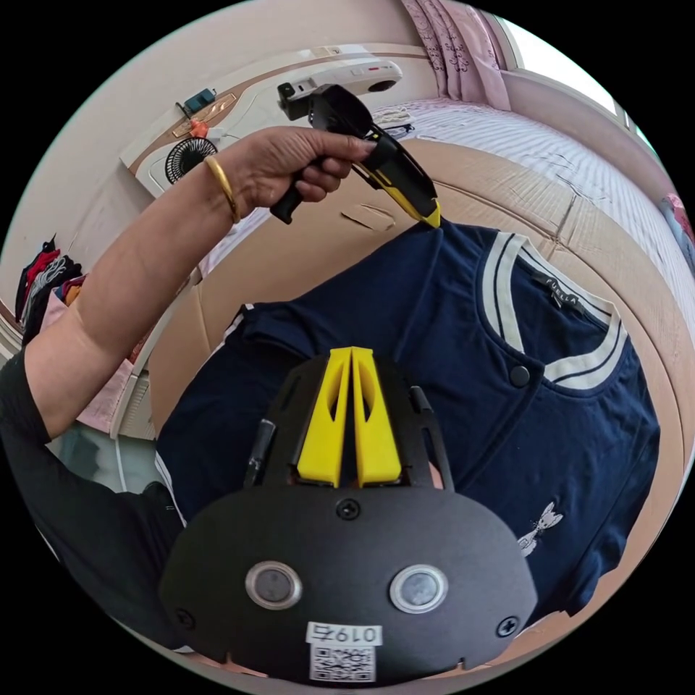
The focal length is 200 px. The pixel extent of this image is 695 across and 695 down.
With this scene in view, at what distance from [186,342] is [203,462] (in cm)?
39.3

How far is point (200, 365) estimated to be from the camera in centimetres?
46.2

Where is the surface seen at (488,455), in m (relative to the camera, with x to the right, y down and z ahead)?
(0.172, 0.128, 0.196)

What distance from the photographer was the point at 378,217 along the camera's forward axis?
17.48 inches

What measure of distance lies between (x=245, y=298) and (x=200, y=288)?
321 mm

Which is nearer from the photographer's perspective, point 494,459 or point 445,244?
point 494,459

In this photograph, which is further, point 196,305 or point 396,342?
point 196,305

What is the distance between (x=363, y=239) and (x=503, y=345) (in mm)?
366

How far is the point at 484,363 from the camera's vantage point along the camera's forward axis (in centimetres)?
24.4

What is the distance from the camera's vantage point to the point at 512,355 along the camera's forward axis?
0.745 ft

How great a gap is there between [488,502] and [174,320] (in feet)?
3.38

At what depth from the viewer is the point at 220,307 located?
51.9cm

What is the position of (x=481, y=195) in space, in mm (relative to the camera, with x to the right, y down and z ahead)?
(351, -414, 374)

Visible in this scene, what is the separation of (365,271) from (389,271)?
0.04 meters

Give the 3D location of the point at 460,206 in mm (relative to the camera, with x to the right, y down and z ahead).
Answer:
(275, -355, 380)

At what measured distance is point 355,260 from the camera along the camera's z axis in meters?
0.41

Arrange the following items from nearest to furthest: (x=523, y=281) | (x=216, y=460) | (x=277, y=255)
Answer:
(x=523, y=281) → (x=216, y=460) → (x=277, y=255)

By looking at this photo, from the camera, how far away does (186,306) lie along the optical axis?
2.023ft

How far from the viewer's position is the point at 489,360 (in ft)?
0.79

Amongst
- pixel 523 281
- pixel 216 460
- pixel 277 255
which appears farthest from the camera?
pixel 277 255

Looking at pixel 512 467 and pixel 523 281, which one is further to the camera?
pixel 523 281

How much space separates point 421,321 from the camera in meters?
0.30

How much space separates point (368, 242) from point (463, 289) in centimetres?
24.0
